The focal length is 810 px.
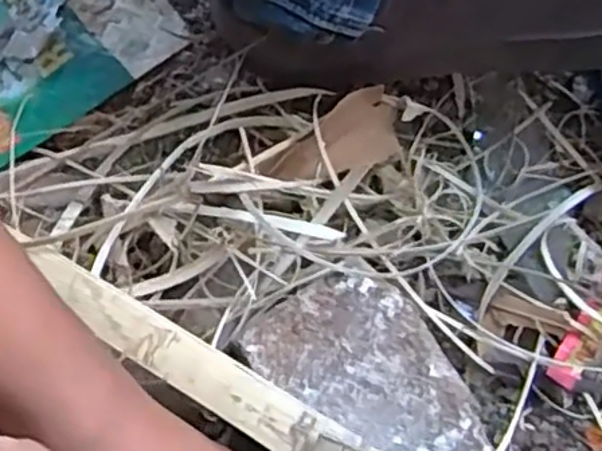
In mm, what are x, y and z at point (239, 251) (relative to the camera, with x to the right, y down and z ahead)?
(-30, 13, 390)

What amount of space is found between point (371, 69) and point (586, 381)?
7.60 inches

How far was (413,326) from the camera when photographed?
1.174ft

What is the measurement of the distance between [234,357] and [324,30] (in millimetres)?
149

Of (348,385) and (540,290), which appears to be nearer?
(348,385)

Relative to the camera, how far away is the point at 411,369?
1.161 feet

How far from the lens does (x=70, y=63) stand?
0.444 meters

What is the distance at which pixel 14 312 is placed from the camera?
26.5cm

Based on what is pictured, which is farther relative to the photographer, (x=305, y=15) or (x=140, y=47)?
(x=140, y=47)

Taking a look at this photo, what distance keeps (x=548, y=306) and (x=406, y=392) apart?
0.102 metres

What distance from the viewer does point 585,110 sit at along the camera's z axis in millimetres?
423

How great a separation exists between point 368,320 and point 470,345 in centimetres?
7.8

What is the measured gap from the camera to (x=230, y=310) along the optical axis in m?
0.372

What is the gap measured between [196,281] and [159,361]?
0.057m

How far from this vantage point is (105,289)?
1.187 feet

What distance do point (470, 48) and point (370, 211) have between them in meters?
0.097

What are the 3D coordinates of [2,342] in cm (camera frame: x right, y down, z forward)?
(-9.8, 3.9, 26.4)

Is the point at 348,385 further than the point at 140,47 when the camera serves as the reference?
No

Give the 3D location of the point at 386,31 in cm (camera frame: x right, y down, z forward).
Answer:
(4.0, -9.1, 37.7)

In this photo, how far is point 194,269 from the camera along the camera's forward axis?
392 millimetres

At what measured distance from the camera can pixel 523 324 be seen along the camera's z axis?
1.334 feet
